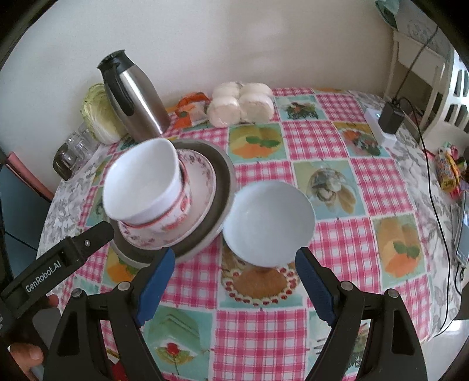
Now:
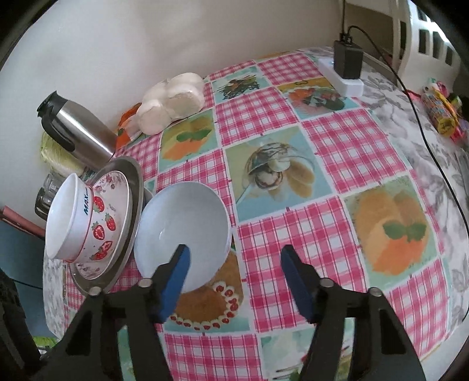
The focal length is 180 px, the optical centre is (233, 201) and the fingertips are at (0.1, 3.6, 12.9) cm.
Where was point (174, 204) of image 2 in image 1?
[262, 196]
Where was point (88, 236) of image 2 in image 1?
[177, 205]
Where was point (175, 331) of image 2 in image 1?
[231, 307]
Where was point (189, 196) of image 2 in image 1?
[278, 194]
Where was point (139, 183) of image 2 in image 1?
[228, 169]
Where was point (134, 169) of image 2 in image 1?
[219, 156]
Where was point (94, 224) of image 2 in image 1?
[184, 194]
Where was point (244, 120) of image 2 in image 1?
[309, 143]
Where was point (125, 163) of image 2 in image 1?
[206, 147]
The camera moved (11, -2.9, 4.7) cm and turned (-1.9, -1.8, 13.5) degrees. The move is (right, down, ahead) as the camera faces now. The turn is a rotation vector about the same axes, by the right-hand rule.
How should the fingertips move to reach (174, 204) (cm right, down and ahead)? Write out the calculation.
In image 1: (262, 196)
Lens distortion: small
With the camera's turn undone = (262, 196) rotated by (1.9, 1.8, -13.5) degrees = (265, 183)
Shift in x = 265 − 174 = 91 px
Pixels from centre = 265 − 233 = 32 px
Depth = (focal length × move right − pixels from centre × move ahead) ÷ shift = (180 × 11 − 32 × 4.7) ÷ 91 = (1980 − 150.4) ÷ 91 = 1829.6 ÷ 91 = 20.1 cm
Right of the camera ≈ -6.8 cm
Down from the camera ≈ 0.3 cm
Offset = (right, down, depth) − fingertips = (-6.8, 0.3, 20.1) − (0.1, 3.6, 12.9) = (-6.9, -3.3, 7.2) cm
Between the fingers? no
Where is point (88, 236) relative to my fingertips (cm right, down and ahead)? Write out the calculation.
In image 1: (177, 205)
Lens distortion: too large to triangulate
Depth ≈ 15.4 cm
Right of the camera ≈ -16.6 cm
Down from the camera ≈ 4.1 cm
Offset = (right, down, depth) − fingertips = (-16.6, 4.1, 15.4) − (0.1, 3.6, 12.9) = (-16.7, 0.5, 2.5) cm
Between the fingers? no
